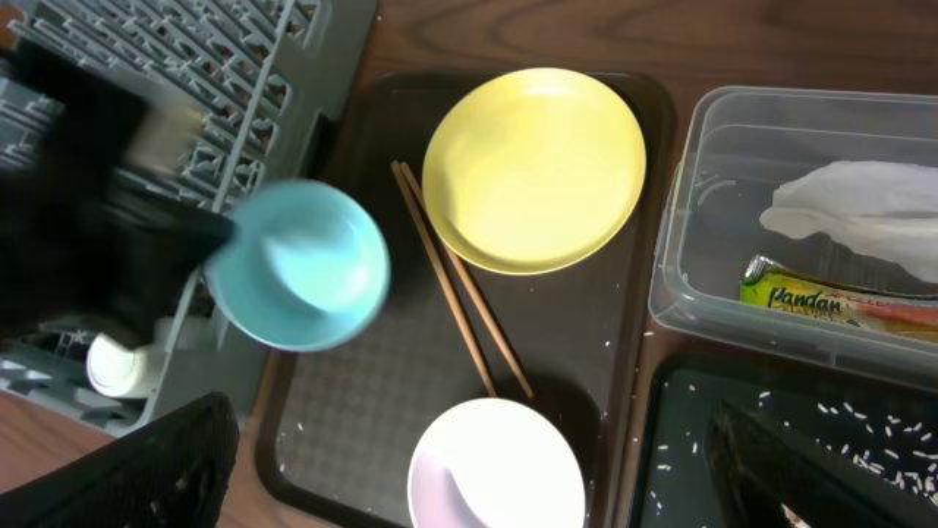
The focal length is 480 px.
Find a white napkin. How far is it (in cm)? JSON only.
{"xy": [858, 198], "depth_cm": 30.0}
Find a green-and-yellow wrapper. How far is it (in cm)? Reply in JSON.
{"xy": [837, 294], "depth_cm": 30.8}
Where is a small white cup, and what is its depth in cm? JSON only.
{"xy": [113, 365], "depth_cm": 36.8}
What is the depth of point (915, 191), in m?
0.29
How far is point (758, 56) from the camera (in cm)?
38.0
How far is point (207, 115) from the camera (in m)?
0.52
